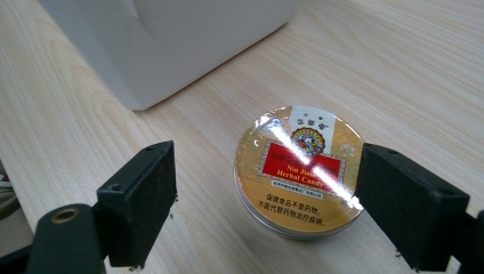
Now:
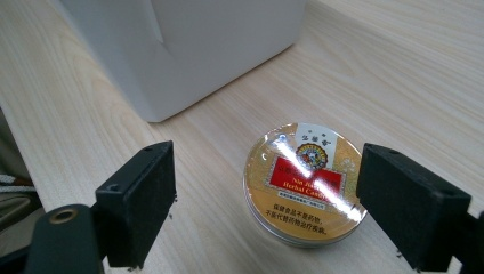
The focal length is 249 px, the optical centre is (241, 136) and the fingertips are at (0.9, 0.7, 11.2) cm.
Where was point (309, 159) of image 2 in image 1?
[305, 144]
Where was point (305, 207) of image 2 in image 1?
[301, 196]
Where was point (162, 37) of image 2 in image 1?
[137, 10]
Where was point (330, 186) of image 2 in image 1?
[328, 173]
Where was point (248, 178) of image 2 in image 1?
[238, 167]
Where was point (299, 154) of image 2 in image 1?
[294, 139]
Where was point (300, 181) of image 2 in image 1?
[295, 168]
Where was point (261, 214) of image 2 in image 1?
[254, 205]
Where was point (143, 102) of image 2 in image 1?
[123, 88]
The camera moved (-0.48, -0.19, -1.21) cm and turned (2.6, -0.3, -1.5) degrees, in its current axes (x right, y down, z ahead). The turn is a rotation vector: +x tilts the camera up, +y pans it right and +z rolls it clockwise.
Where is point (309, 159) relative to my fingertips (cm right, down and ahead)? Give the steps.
Same point in image 1: (305, 144)
Lens distortion: small
With the camera's turn undone = (305, 144) rotated by (-2.6, 0.3, 1.5) degrees = (306, 157)
Disparity in x = 306 − 309 = -3 px, too small to triangulate
Depth by eye ≈ 14.3 cm
Right of the camera = (x − centre x) × depth ÷ focal length = (309 − 241) × 14.3 ÷ 249 = 3.9 cm
Down from the camera = (y − centre y) × depth ÷ focal length = (159 − 136) × 14.3 ÷ 249 = 1.3 cm
From the fingertips = (right, down, depth) − fingertips = (3.9, 1.3, 14.3) − (0.9, 0.7, 11.2) = (3.0, 0.6, 3.1) cm
Between the fingers? no
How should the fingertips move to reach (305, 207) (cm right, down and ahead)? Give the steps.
Same point in image 1: (301, 196)
Lens distortion: small
With the camera's turn undone = (301, 196) rotated by (-2.6, 0.3, 1.5) degrees = (301, 210)
Disparity in x = 301 − 305 = -4 px, too small to triangulate
Depth by eye ≈ 12.8 cm
Right of the camera = (x − centre x) × depth ÷ focal length = (305 − 241) × 12.8 ÷ 249 = 3.3 cm
Down from the camera = (y − centre y) × depth ÷ focal length = (207 − 136) × 12.8 ÷ 249 = 3.6 cm
From the fingertips = (right, down, depth) − fingertips = (3.3, 3.6, 12.8) − (0.9, 0.7, 11.2) = (2.4, 2.9, 1.6) cm
Between the fingers? no
